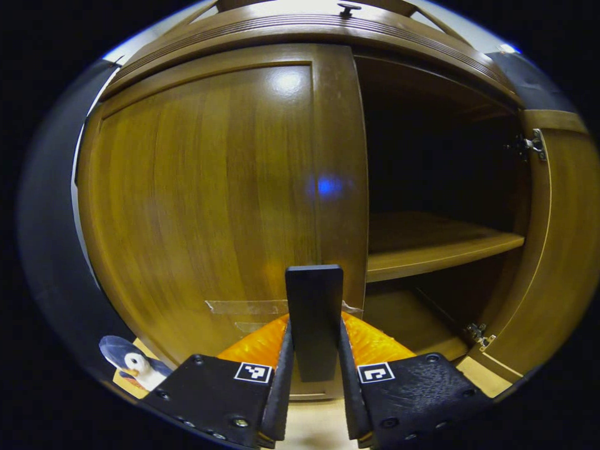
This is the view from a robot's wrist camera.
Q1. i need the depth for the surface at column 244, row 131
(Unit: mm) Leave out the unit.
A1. 115

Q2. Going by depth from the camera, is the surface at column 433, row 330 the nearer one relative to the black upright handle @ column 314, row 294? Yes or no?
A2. no

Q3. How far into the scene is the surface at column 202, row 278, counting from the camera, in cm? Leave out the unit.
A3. 14.1

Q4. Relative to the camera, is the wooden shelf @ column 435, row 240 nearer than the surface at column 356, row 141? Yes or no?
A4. no

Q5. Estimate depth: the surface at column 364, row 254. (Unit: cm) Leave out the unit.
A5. 13.2

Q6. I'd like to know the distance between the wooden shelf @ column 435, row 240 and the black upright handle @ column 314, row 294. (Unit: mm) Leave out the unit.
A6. 176

